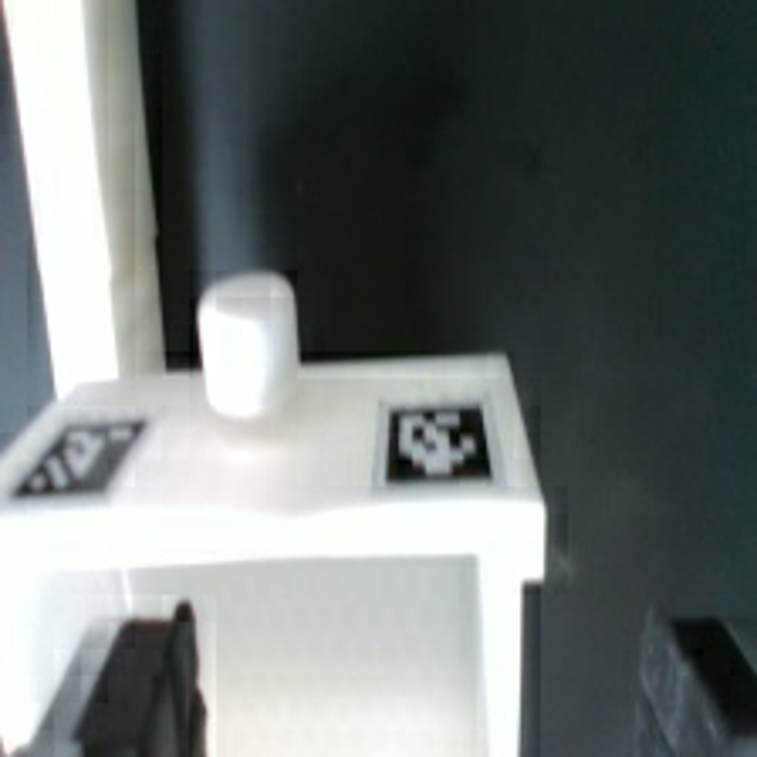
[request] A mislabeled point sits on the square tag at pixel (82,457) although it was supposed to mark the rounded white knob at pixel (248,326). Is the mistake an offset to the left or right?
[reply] left
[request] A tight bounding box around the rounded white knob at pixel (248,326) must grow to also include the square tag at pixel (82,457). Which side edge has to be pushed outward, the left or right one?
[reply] left
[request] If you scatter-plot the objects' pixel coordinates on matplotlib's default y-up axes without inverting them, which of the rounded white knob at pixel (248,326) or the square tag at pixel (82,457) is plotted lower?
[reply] the rounded white knob
